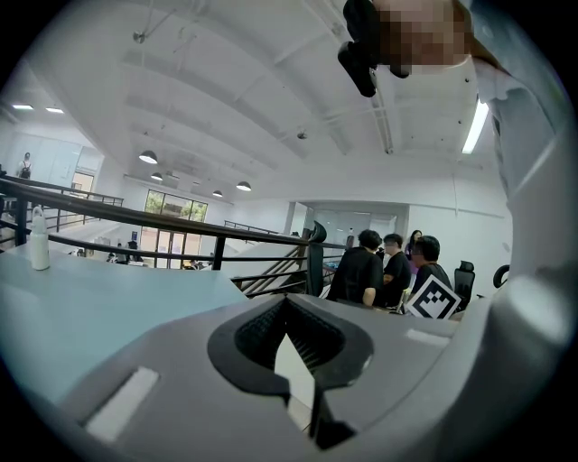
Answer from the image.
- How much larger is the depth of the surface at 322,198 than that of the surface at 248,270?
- by 83cm
